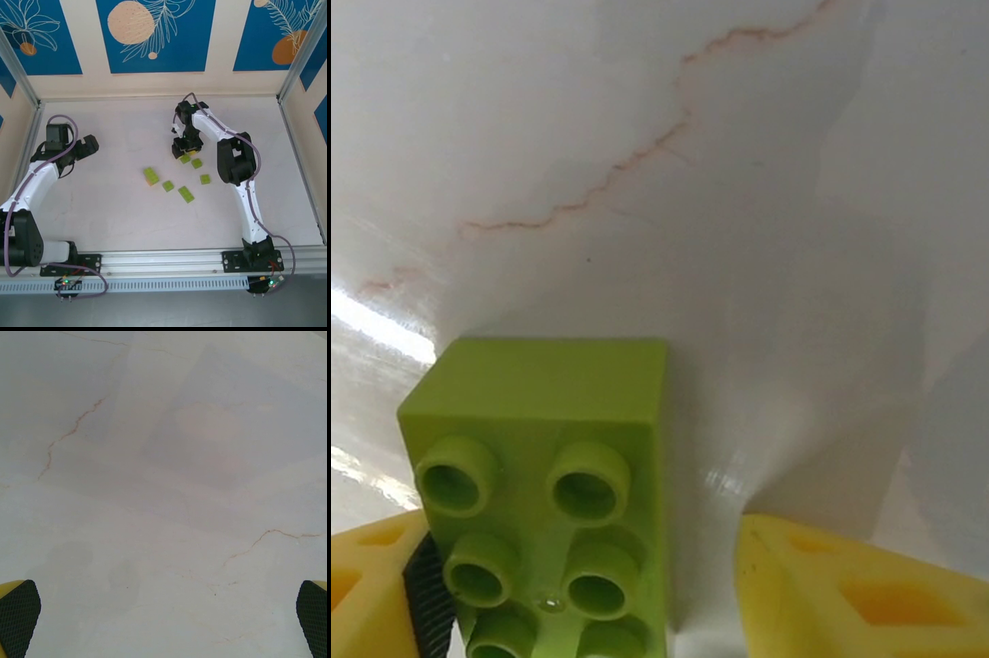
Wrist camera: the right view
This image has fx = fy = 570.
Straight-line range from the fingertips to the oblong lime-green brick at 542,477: 3.0 centimetres.
